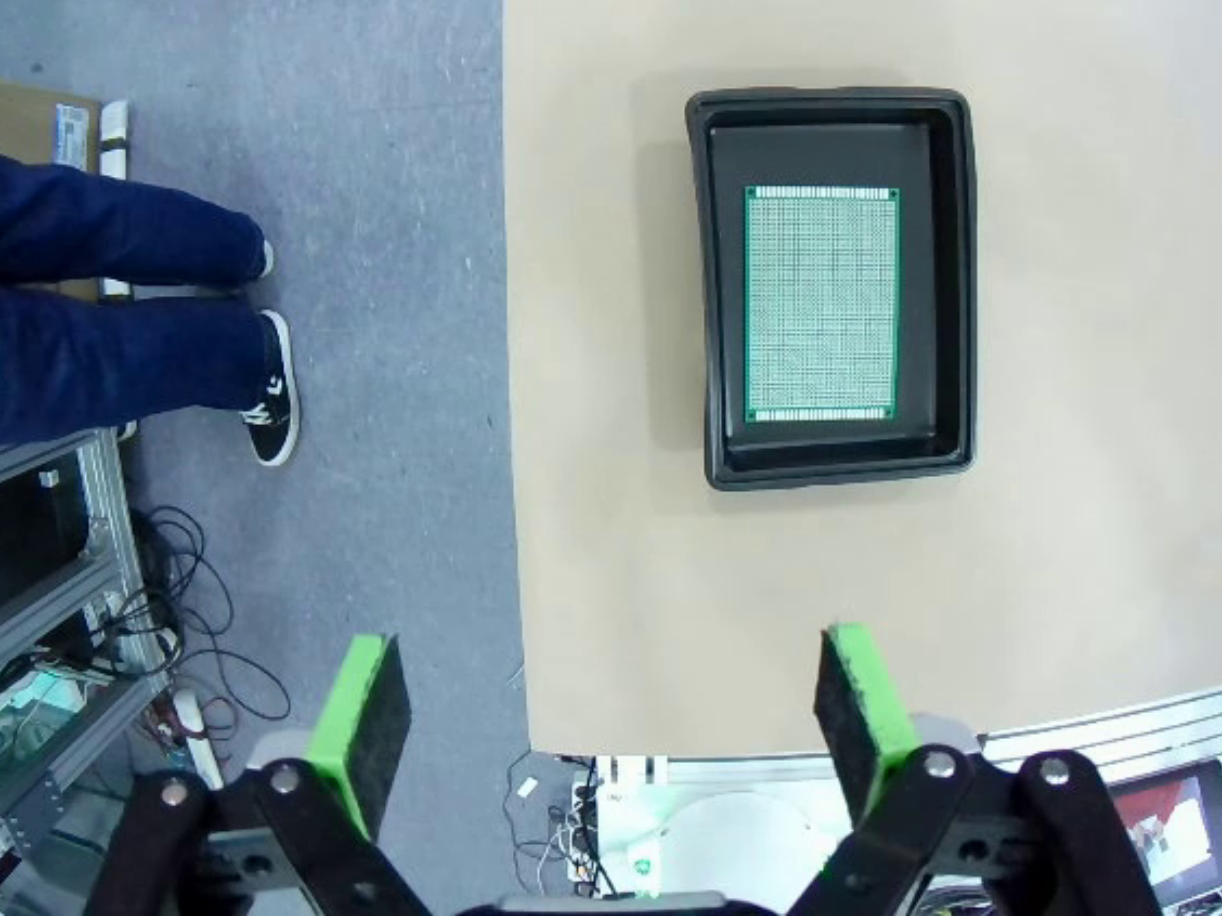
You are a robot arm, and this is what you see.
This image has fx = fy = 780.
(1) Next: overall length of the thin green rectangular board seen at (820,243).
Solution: 11.9 cm
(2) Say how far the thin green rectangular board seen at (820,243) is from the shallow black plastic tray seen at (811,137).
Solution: 5.4 cm
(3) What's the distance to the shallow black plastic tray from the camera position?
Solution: 36.4 cm
